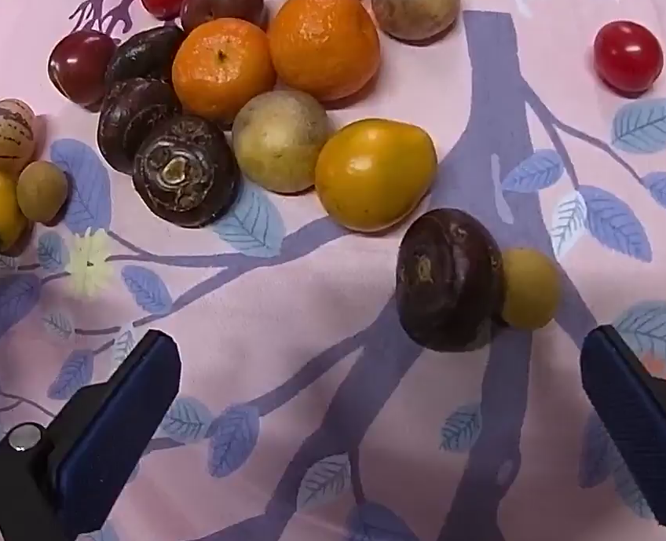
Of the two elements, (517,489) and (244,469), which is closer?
(517,489)

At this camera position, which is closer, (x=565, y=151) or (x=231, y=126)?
(x=565, y=151)

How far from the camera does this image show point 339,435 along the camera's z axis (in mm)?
161

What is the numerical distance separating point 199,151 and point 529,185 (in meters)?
0.128

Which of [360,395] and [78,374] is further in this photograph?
[78,374]

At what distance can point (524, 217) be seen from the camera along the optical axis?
16.8 centimetres

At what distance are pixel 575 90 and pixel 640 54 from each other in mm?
34

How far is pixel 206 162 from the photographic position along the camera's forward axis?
7.03 inches

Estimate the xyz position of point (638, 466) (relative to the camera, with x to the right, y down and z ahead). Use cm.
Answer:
(5.8, 4.2, 7.7)

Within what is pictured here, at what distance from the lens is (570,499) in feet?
0.451

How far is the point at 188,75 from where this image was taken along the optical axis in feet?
0.580

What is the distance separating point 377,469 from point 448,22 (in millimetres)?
183

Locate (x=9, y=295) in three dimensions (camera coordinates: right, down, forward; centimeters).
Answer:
(-16.4, 1.9, 20.5)

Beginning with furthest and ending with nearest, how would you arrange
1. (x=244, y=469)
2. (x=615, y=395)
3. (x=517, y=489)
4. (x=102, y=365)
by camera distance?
(x=102, y=365)
(x=244, y=469)
(x=517, y=489)
(x=615, y=395)

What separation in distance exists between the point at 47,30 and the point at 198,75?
0.187m

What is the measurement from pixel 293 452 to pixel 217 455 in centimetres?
2.9

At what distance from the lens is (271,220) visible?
18.8cm

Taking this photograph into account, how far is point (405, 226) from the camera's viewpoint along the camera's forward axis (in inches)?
6.95

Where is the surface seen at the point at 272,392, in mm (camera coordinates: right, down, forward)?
(-22, 44, 170)

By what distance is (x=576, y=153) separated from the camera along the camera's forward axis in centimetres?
16.9

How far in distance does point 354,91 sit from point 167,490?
0.176 meters

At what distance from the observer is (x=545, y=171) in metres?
0.171

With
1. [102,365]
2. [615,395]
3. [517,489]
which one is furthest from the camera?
[102,365]
